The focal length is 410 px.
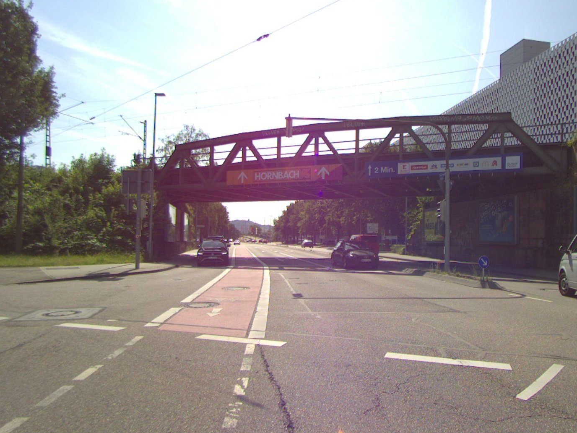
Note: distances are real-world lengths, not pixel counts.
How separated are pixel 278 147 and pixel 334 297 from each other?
794 inches

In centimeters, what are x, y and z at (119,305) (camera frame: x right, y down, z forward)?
(-376, 193, 957)

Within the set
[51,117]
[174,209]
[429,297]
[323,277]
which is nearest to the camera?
[429,297]

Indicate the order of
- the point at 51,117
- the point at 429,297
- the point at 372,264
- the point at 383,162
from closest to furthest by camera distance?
1. the point at 429,297
2. the point at 372,264
3. the point at 383,162
4. the point at 51,117

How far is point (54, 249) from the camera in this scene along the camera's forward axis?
82.2ft

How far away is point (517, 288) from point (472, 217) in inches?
659

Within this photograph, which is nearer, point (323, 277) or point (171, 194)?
point (323, 277)

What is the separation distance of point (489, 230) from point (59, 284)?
23461mm

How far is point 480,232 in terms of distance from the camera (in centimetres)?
2663

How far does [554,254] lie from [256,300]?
17847mm

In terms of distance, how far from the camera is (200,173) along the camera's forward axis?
3231cm

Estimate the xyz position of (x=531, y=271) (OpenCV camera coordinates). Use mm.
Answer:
(11358, 2449, 18272)

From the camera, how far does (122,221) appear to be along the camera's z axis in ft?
94.4

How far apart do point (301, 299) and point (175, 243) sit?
102 ft

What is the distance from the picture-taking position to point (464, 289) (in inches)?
479

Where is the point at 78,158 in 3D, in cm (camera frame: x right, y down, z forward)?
(-1736, -457, 3624)

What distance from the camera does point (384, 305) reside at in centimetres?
925

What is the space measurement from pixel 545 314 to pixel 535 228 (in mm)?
16207

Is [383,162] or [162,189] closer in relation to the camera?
[383,162]

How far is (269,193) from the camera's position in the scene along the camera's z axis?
39870 mm

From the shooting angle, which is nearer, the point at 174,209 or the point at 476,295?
the point at 476,295

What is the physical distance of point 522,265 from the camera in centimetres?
2175

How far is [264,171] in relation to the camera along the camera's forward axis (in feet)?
95.8
